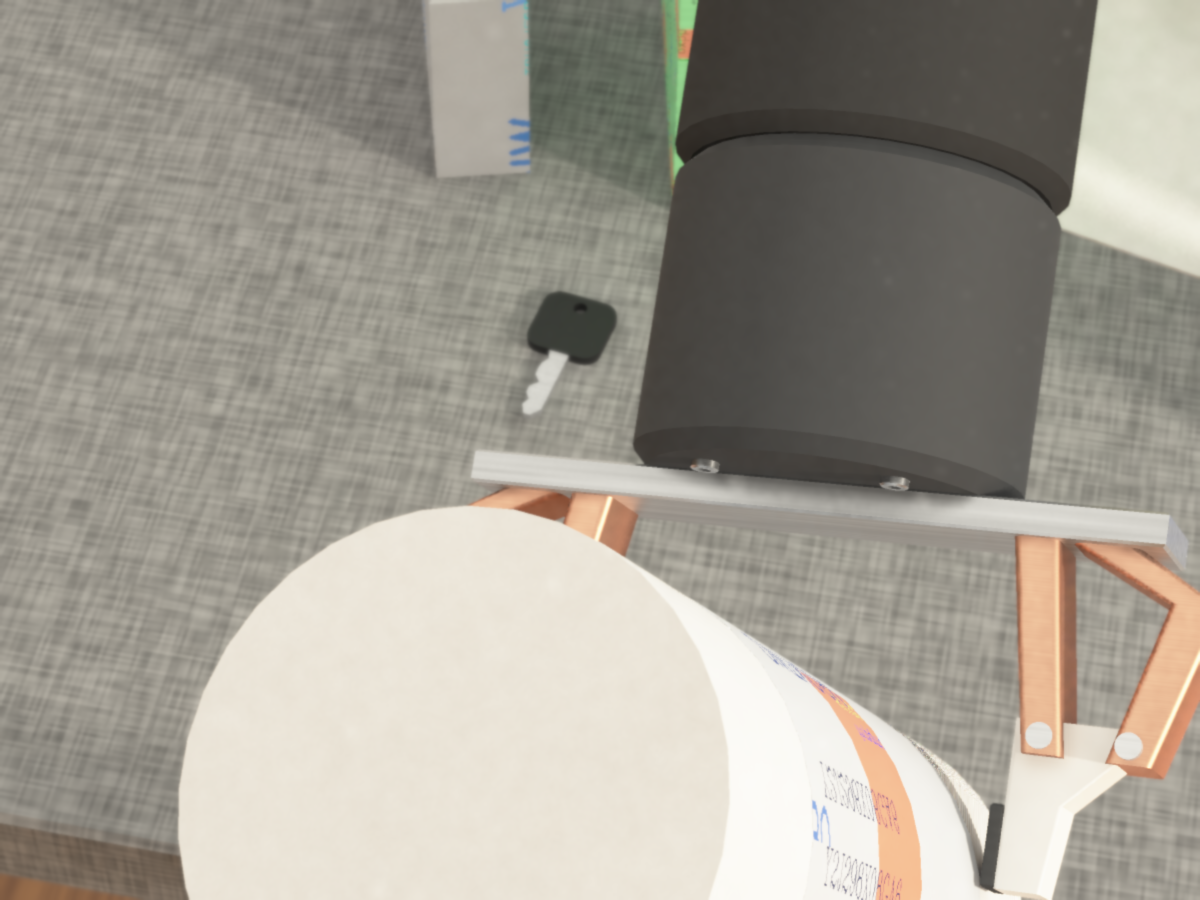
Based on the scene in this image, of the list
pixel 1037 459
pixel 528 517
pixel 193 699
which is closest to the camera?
pixel 528 517

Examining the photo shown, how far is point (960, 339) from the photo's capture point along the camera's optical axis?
0.53 metres

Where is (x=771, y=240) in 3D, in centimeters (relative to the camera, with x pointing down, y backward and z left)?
(-3.5, -53.5, -2.9)

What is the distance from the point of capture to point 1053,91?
0.55 meters

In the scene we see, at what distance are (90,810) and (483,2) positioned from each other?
0.25m

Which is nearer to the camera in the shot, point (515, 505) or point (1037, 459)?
point (515, 505)

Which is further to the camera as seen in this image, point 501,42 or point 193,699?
point 501,42

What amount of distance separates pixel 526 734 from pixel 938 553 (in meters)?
0.46

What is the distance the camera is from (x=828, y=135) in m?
0.54

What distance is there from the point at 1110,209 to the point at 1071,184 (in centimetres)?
37.7

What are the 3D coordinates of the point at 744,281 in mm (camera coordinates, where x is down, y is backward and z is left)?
(-29, -536, -24)

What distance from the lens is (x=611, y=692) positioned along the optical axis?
1.318 ft

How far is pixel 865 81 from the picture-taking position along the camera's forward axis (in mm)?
535

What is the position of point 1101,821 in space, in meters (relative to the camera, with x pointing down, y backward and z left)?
(0.094, -0.796, -0.126)

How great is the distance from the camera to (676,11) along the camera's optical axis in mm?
888

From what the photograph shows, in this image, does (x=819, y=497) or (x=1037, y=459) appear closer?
(x=819, y=497)

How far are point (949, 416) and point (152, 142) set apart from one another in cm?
46.7

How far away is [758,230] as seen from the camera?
1.761 ft

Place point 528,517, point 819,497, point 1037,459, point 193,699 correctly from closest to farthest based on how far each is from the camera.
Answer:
point 528,517 → point 819,497 → point 193,699 → point 1037,459

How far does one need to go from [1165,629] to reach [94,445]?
41.8cm

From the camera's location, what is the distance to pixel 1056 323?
0.90 m

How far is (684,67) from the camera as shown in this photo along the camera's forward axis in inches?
34.79

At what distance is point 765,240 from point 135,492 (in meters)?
0.36
